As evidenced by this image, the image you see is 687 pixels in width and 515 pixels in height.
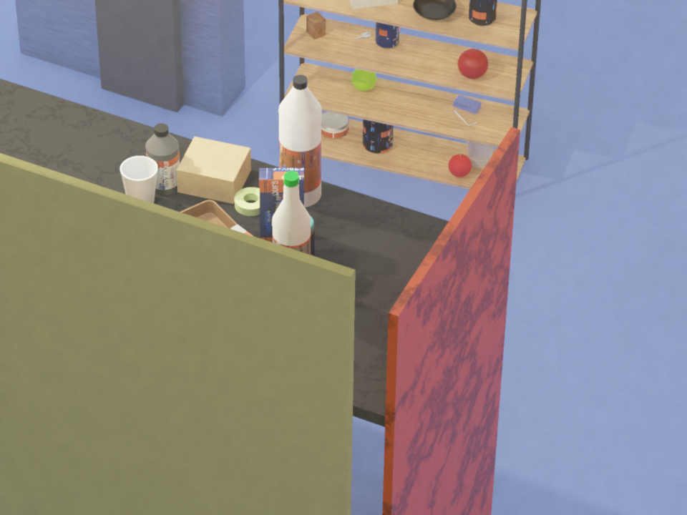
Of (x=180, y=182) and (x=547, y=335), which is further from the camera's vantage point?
(x=547, y=335)

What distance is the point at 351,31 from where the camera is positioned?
6600 millimetres

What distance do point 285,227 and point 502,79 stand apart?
1680mm

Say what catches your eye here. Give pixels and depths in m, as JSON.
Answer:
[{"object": "bottle", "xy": [302, 136], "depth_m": 5.118}]

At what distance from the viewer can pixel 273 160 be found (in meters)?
6.733

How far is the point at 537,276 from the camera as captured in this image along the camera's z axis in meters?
6.409

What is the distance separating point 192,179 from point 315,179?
26.0 cm

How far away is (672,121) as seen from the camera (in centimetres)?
687.1

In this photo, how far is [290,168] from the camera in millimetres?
5075

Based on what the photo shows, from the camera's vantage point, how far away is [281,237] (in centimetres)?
493.2

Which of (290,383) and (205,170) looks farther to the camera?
(205,170)

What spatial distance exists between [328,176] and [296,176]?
182.5 cm

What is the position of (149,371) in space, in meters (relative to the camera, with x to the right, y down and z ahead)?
(-0.362, 0.214, 4.663)

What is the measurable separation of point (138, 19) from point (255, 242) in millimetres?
2500

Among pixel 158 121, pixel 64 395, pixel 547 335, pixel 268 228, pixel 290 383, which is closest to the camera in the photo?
pixel 290 383

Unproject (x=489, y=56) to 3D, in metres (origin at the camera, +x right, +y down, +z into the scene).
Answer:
(0.384, -0.528, 6.530)

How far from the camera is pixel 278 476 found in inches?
184.76

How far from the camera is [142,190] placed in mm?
5188
